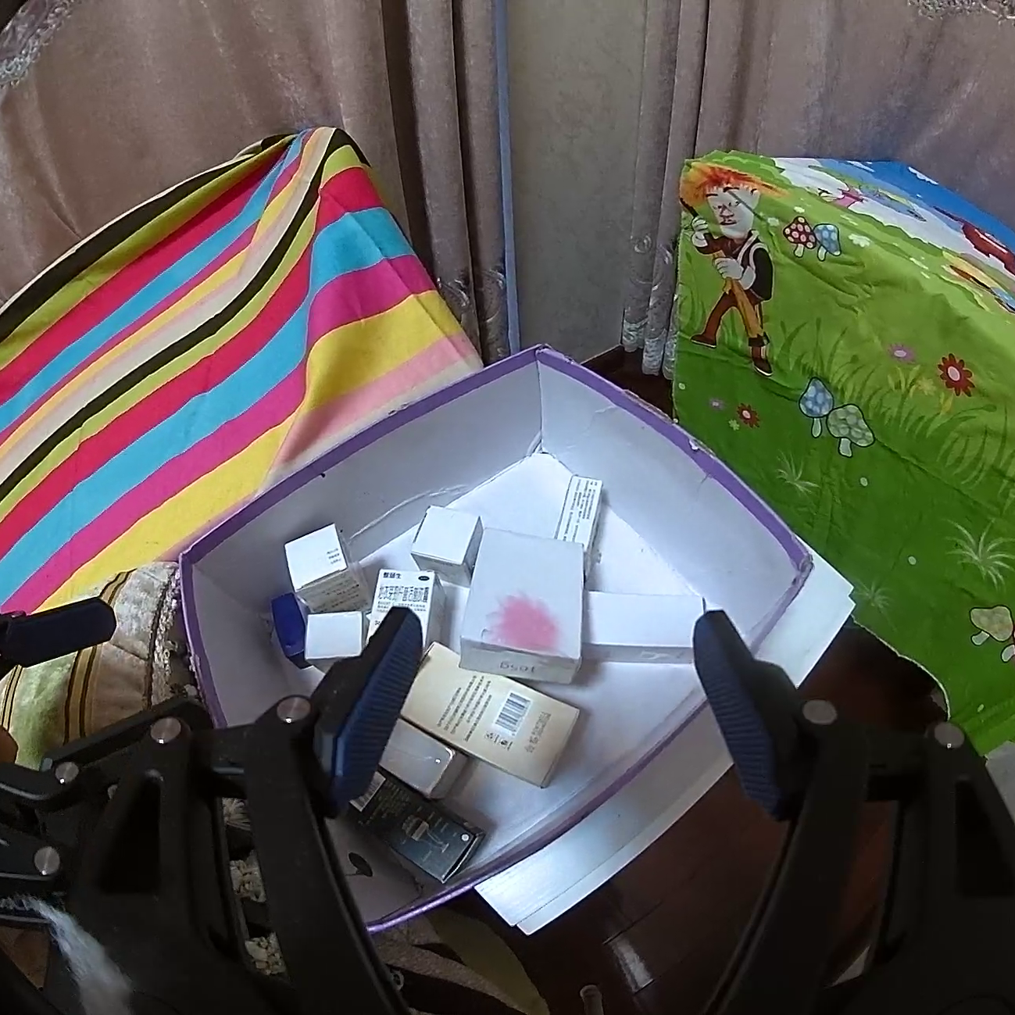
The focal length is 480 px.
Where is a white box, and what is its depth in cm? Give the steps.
Position in the image: (523, 612)
Endpoints: (468, 597), (581, 616)
Size in the image = √((581 - 468)² + (616 - 597)²) = 115 px
Physical size ≈ 6.4 cm
Distance from the camera = focal length · physical size / size in the image = 480 · 6.4 / 115 = 26.7 cm
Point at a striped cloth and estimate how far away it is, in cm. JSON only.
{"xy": [259, 312], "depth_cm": 37.7}
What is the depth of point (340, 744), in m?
0.066
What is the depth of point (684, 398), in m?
0.648
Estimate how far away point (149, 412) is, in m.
0.320
